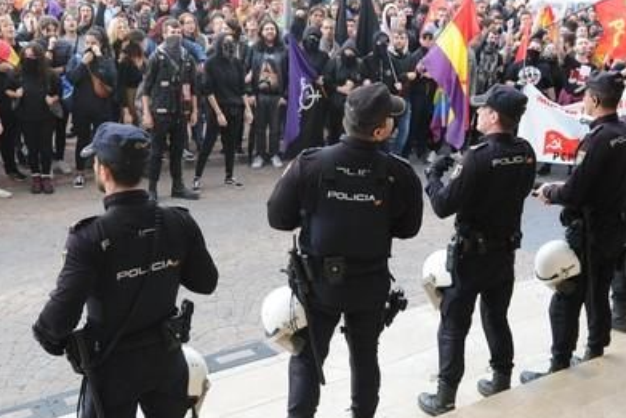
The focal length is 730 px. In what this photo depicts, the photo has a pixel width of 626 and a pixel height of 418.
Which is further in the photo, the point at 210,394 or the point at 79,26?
the point at 79,26

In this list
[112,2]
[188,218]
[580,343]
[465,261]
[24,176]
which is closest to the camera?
[188,218]

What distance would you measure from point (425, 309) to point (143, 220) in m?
3.54

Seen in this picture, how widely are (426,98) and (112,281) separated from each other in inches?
320

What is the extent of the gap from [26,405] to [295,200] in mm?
2270

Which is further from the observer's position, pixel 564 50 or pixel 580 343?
pixel 564 50

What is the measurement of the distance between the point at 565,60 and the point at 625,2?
116cm

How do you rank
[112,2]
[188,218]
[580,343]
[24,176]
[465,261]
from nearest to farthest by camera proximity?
[188,218]
[465,261]
[580,343]
[24,176]
[112,2]

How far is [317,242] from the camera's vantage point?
3498mm

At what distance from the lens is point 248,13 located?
12245mm

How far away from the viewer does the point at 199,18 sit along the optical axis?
1250 cm

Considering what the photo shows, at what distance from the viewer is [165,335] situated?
2.95 m

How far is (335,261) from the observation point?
3.48 meters

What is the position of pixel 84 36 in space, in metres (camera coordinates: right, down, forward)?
(-2.64, -2.00, 8.55)

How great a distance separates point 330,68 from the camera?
9.32 meters

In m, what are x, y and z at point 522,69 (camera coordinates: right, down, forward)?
(2.82, -1.87, 9.72)

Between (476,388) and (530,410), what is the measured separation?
28.8 inches

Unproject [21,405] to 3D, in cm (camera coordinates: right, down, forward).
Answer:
(-174, 117, 451)

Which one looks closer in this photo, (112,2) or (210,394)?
(210,394)

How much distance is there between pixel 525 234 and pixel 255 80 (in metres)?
3.92

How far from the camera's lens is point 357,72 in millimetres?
9307

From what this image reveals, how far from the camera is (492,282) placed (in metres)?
4.06

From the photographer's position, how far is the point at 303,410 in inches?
144
